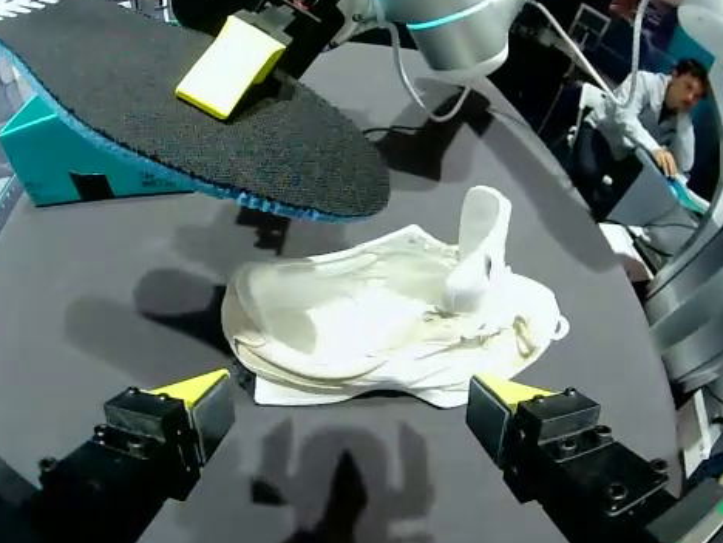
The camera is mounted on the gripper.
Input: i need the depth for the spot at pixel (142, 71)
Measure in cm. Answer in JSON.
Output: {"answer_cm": 7.6}
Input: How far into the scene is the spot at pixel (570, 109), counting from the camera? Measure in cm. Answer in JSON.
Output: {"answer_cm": 190.7}
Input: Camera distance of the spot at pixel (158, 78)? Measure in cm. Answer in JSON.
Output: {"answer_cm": 7.9}
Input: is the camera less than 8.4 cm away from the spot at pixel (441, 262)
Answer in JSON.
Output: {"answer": false}
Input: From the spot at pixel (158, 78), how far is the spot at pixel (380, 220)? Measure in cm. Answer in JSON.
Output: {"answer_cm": 30.3}
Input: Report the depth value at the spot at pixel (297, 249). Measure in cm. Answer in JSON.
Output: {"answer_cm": 32.9}
